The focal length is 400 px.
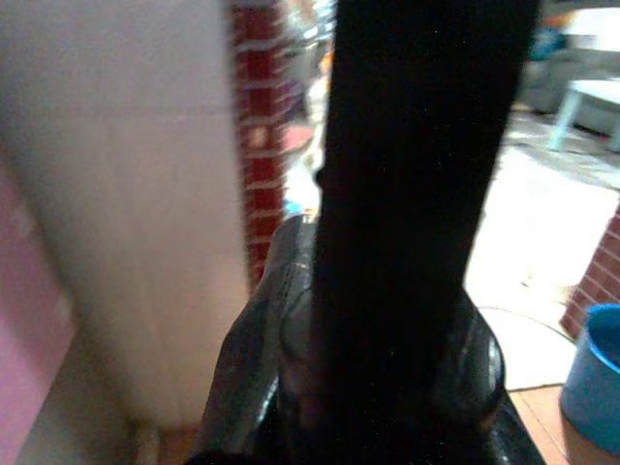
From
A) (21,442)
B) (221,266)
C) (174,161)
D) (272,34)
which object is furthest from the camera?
(221,266)

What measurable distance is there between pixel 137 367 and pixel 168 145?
1.670ft

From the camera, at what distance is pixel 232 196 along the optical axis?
65.6 centimetres

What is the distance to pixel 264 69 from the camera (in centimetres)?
55.3

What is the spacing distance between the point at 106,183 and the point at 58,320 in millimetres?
215

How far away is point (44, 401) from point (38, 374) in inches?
1.51

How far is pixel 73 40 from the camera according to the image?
1.691 feet

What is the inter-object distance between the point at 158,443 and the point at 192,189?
630mm

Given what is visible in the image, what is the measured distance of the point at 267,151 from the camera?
0.615 meters

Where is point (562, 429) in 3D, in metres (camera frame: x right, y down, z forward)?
(0.614, 0.489, 0.961)

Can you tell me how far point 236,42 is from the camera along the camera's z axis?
1.739 ft

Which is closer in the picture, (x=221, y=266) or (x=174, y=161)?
(x=174, y=161)

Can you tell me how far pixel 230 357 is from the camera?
0.062 meters

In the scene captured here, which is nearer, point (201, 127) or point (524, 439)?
point (524, 439)

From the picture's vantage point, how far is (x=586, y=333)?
2.907 ft

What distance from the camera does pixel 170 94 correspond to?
0.564 meters

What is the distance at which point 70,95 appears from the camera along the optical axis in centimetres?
54.9

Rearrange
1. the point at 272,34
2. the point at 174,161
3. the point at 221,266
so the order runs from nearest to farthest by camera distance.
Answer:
the point at 272,34
the point at 174,161
the point at 221,266

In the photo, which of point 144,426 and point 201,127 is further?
point 144,426

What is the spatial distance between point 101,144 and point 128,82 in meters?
0.106

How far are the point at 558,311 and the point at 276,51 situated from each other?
1270 mm

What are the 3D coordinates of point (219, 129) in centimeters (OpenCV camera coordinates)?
(-14.1, -15.3, 59.7)

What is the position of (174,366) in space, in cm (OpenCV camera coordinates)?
(-29.8, 29.5, 85.0)
